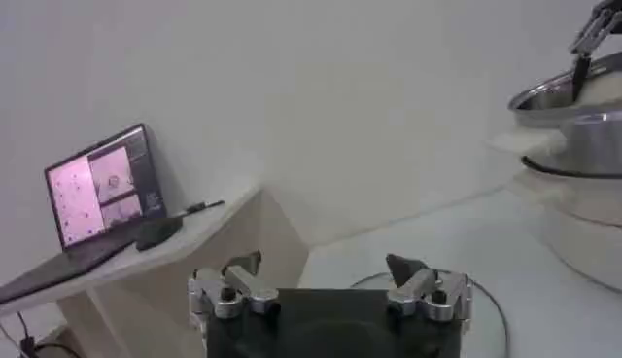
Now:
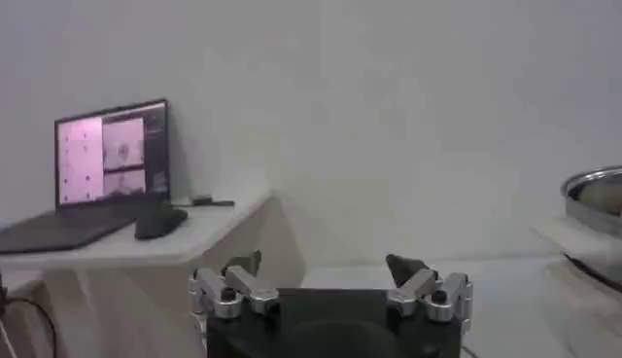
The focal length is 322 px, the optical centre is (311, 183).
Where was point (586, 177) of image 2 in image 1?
[531, 92]
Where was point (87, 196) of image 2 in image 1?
[90, 232]
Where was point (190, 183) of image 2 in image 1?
[183, 195]
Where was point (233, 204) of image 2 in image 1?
[223, 203]
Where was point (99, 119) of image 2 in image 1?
[85, 157]
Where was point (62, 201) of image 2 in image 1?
[67, 243]
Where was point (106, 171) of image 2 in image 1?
[102, 204]
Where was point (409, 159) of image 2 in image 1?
[379, 123]
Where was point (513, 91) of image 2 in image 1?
[459, 36]
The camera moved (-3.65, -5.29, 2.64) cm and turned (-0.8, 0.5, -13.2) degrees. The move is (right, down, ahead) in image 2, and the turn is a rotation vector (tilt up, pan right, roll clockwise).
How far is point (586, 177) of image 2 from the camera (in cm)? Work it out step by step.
In image 1: (531, 92)
Lens distortion: small
Without the rotation = (531, 92) rotated by (0.8, -0.5, 13.2) degrees = (543, 140)
Shift in x = 543 - 586 = -43 px
Pixels from centre = 543 - 311 = 232 px
Depth = (focal length * move right - pixels from centre * move ahead) / shift = (322 * (-3.65) - 232 * 2.64) / (-43) = (-1175.3 - 612.48) / (-43) = -1787.78 / (-43) = 41.6 cm
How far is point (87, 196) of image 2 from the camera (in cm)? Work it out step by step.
In image 1: (90, 232)
Lens distortion: small
Without the rotation = (90, 232) rotated by (0.8, -0.5, 13.2) degrees = (81, 175)
Shift in y = 175 - 196 = -21 px
Pixels from centre = 175 - 183 = -8 px
Depth = (focal length * move down - pixels from centre * move ahead) / shift = (322 * (-5.29) - (-8) * 2.64) / (-21) = (-1703.38 - (-21.12)) / (-21) = -1682.26 / (-21) = 80.1 cm
